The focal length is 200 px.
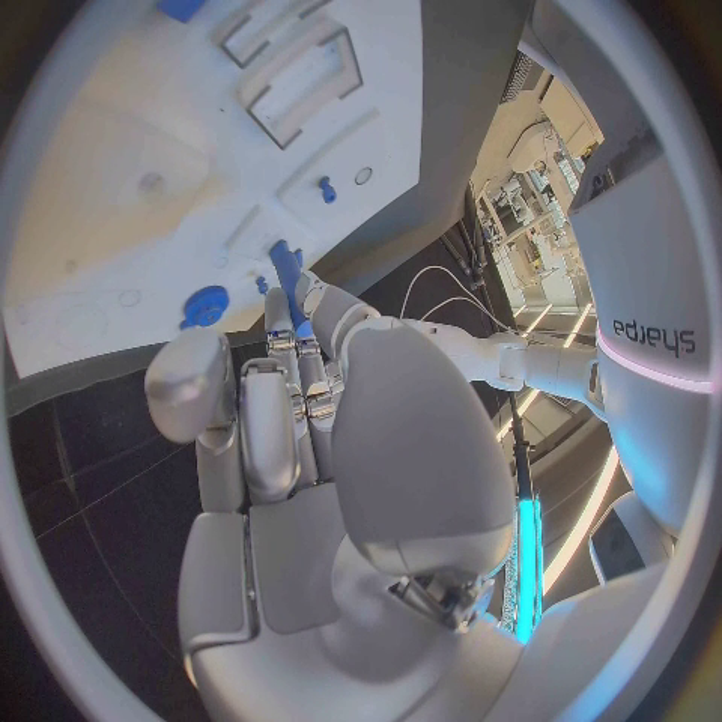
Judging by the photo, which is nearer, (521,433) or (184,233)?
(184,233)

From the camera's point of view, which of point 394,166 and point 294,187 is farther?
point 394,166

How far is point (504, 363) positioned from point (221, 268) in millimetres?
547

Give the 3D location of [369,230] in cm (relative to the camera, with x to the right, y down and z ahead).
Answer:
(2.8, -18.4, 33.3)

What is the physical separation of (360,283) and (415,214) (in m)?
0.262

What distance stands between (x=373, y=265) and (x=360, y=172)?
340 millimetres

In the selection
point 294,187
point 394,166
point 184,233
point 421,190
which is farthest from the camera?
point 421,190

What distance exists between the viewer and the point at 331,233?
0.275 m

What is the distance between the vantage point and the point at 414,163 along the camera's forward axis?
0.215 m

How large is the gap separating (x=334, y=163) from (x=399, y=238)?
32.2 centimetres

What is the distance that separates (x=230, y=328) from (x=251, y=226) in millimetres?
222

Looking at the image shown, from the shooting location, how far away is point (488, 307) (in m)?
0.619

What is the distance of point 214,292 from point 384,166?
9.41 inches

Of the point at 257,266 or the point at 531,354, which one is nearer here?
the point at 257,266

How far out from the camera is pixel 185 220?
11.6 cm

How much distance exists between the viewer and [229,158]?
0.101 metres

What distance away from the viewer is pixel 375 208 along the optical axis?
0.274 meters

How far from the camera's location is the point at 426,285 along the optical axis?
666 mm

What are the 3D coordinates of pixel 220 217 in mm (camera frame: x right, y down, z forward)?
(-118, -101, 140)

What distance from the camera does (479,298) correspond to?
636 mm

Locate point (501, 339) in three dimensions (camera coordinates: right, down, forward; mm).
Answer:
(349, -39, 402)

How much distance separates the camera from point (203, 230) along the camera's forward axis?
13.9 cm

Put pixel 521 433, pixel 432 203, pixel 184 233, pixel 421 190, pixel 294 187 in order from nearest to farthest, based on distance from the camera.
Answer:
pixel 184 233
pixel 294 187
pixel 421 190
pixel 432 203
pixel 521 433
